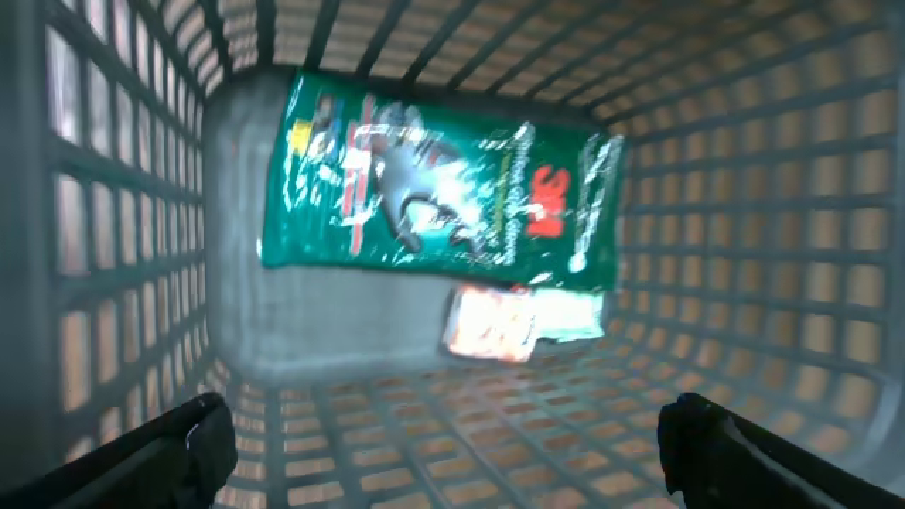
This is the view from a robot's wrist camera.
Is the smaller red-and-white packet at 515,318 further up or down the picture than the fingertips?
up

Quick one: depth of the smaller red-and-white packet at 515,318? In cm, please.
39.4 centimeters

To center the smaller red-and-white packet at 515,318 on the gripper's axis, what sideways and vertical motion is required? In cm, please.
5.3 centimeters right, then 15.0 centimeters down

